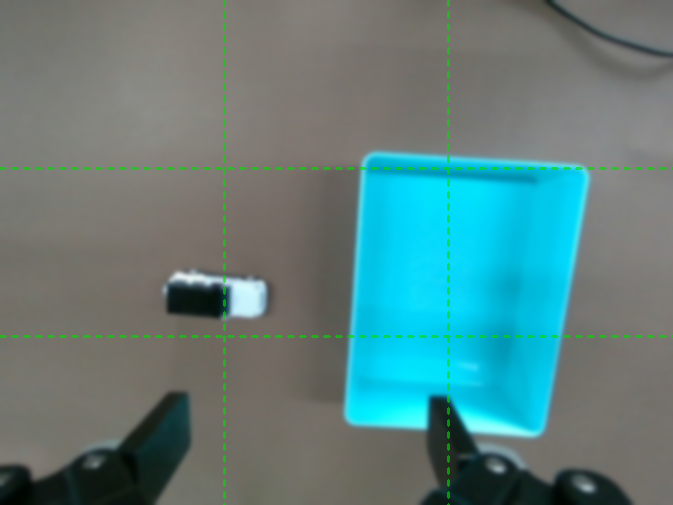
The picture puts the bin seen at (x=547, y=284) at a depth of 49.2 cm.
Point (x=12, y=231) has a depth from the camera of 55.8 cm.
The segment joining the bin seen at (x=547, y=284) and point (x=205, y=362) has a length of 47.2 cm.
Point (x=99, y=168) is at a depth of 53.9 cm.
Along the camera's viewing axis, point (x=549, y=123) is 51.3 cm out.
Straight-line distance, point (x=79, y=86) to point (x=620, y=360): 82.1 cm.
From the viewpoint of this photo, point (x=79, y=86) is 52.0 cm away.
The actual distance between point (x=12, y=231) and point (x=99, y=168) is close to 15.8 cm.
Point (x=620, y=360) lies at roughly 56.9 cm from the camera.
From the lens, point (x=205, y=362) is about 58.8 cm away.
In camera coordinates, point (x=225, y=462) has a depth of 61.7 cm.
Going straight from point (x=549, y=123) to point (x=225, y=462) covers 66.3 cm.
